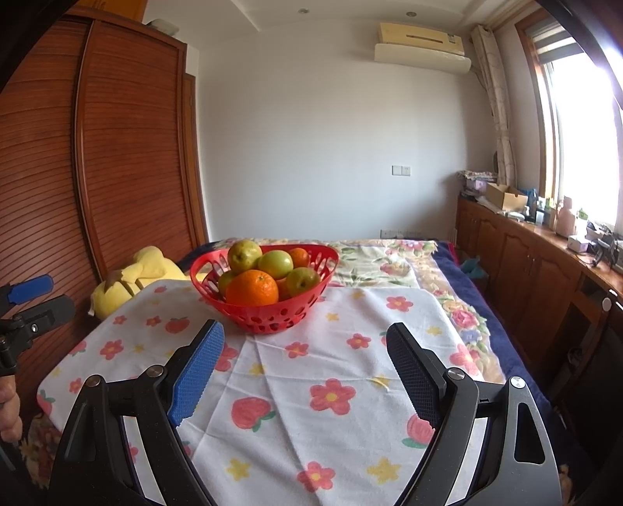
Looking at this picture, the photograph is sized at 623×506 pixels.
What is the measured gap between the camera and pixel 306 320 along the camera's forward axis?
39.1 centimetres

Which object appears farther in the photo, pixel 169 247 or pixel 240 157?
pixel 240 157

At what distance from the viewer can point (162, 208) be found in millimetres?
1067

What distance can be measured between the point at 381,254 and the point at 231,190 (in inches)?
64.47

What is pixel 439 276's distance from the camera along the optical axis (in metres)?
1.02

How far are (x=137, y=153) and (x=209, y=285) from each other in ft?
3.02

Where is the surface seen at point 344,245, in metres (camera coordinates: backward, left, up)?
(-1.403, -0.230, 0.070)

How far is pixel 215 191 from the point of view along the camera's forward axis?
2.28 metres

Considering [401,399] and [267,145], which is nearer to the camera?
[401,399]

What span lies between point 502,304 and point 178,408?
5.749ft

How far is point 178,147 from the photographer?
112.1cm

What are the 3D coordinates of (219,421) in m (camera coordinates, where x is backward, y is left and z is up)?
(-0.213, 0.098, -0.186)

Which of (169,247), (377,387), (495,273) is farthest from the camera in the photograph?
(495,273)

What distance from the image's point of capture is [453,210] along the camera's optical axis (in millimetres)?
1917

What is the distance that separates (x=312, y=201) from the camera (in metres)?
2.16

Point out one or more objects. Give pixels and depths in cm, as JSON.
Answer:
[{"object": "floral bedspread", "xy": [389, 257], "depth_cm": 125.4}, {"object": "red plastic basket", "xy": [269, 319], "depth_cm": 31.8}, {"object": "yellow plush toy", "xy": [132, 280], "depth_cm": 64.7}, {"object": "large orange", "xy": [252, 288], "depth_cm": 31.7}]

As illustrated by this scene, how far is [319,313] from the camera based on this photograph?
0.41m

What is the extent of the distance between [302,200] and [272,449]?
2.11 m
